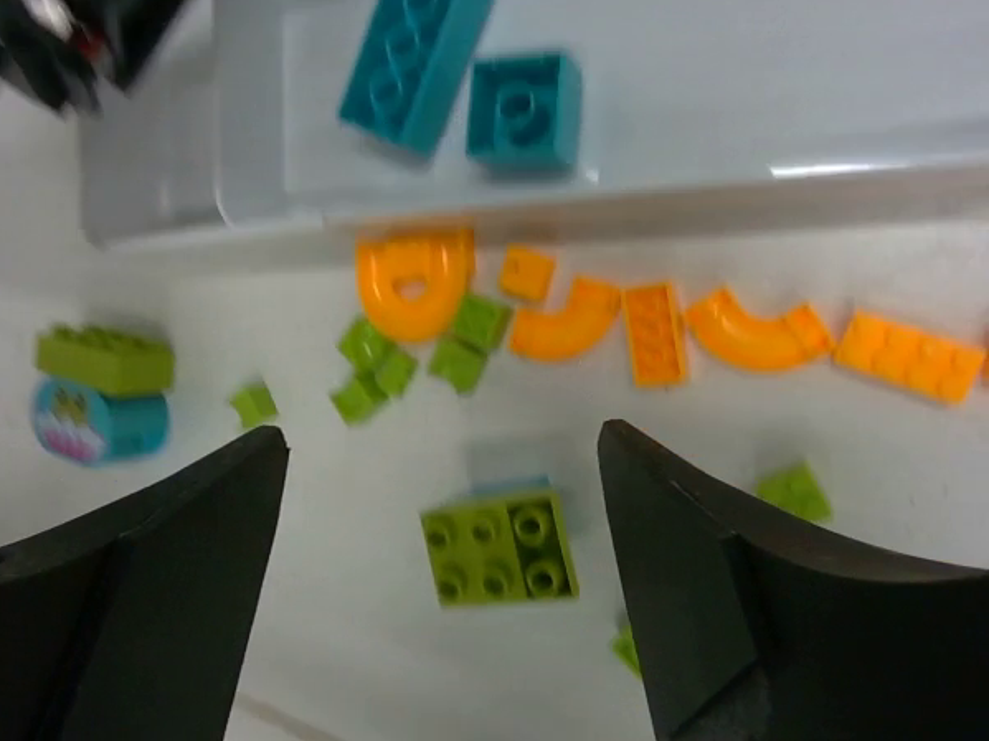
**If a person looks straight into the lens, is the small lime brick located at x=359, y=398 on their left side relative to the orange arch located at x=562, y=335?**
no

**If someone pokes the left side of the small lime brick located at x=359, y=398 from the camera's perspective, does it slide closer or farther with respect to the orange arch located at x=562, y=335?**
closer

